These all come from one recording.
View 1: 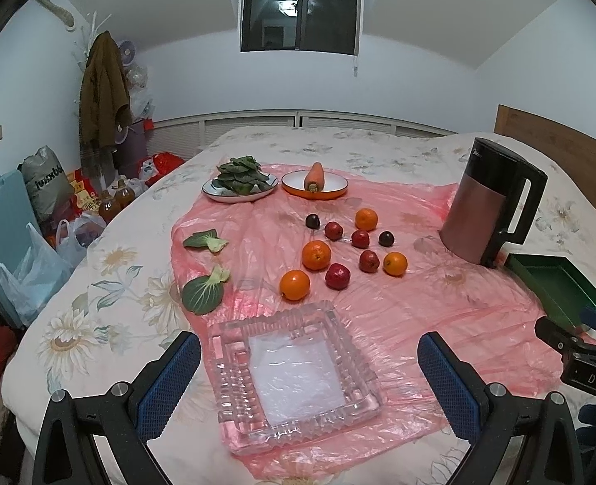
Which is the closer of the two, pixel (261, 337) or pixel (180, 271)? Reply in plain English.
That's pixel (261, 337).
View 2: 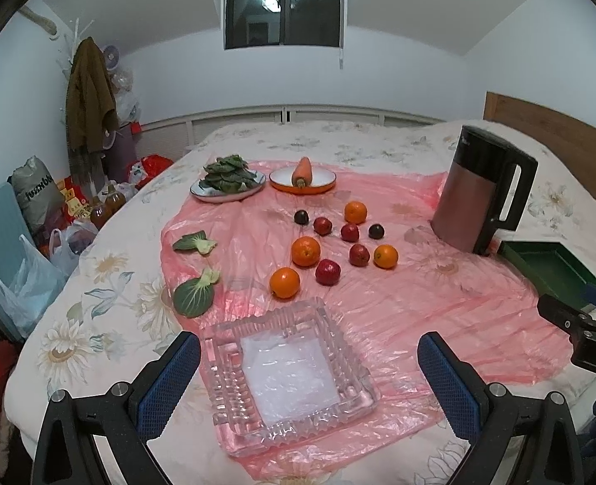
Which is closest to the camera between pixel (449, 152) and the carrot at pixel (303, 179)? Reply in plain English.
The carrot at pixel (303, 179) is closest.
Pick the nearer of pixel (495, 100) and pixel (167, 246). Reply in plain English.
It's pixel (167, 246).
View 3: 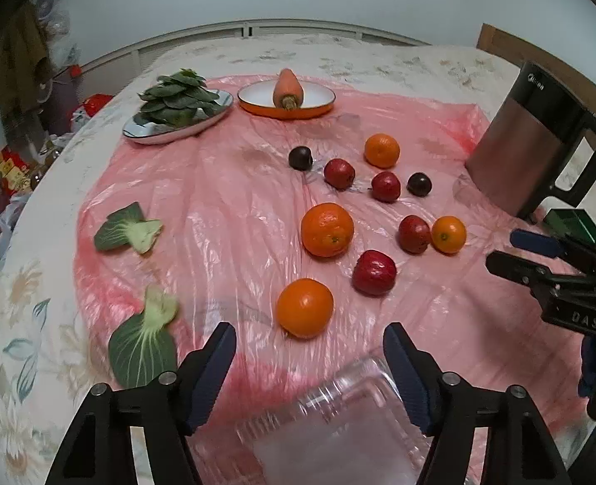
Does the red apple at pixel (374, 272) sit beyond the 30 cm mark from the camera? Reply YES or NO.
NO
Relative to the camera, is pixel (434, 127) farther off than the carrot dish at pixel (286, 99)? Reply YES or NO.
YES
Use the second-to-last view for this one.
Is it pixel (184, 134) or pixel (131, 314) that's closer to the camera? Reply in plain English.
It's pixel (131, 314).
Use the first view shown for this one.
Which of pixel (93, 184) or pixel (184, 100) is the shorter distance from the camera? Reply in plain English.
Looks like pixel (93, 184).
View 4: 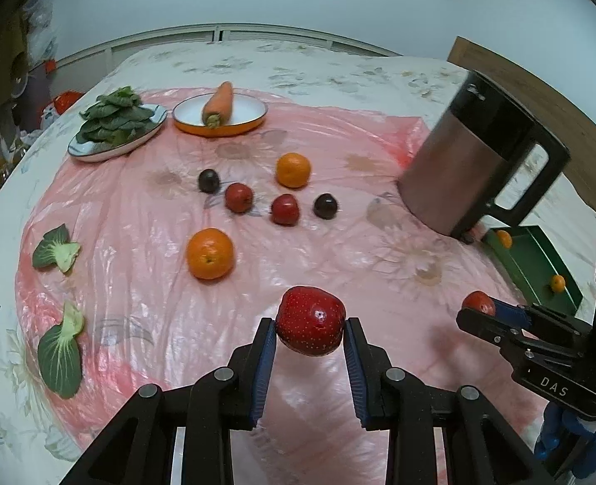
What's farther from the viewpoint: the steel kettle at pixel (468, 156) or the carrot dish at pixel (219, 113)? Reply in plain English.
The carrot dish lies farther out.
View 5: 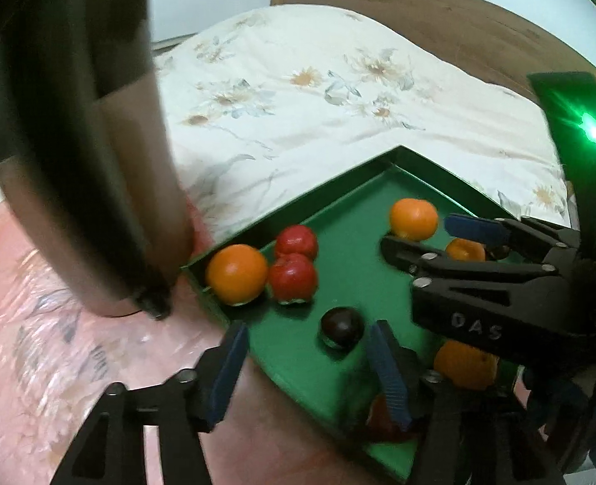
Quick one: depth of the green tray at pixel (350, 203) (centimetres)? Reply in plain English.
Its depth is about 25 cm.
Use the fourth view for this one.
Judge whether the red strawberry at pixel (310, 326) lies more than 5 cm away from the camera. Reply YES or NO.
YES
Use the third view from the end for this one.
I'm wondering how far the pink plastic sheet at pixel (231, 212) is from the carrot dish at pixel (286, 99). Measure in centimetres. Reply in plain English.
About 22 cm apart.
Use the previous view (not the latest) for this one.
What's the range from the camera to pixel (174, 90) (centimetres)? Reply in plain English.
Roughly 44 cm from the viewpoint.
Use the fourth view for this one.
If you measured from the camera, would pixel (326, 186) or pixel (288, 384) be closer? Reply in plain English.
Pixel (288, 384) is closer to the camera.
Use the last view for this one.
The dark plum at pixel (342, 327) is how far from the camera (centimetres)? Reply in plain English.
It's about 14 cm away.
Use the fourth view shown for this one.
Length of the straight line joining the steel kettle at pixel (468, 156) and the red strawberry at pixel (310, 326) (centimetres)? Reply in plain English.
Just about 30 cm.
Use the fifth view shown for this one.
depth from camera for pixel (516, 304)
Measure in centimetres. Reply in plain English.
That's 6 cm.
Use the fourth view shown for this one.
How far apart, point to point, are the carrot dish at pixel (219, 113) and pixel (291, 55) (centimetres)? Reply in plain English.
They're about 79 cm apart.
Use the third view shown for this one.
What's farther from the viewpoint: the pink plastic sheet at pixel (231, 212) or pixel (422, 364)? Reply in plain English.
The pink plastic sheet at pixel (231, 212) lies farther out.
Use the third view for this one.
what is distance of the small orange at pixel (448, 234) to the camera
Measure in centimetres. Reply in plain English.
21 cm from the camera.
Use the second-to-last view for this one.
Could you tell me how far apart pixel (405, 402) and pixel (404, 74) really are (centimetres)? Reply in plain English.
I'd say 123 cm.
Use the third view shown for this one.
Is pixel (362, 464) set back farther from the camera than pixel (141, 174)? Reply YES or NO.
NO
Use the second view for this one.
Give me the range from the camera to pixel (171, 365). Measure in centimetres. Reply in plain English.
8 cm, roughly.
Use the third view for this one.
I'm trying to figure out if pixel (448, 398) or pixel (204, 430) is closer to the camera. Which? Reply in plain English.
Closer: pixel (448, 398)
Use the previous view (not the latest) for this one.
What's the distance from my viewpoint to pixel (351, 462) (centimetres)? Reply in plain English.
Its depth is about 13 cm.
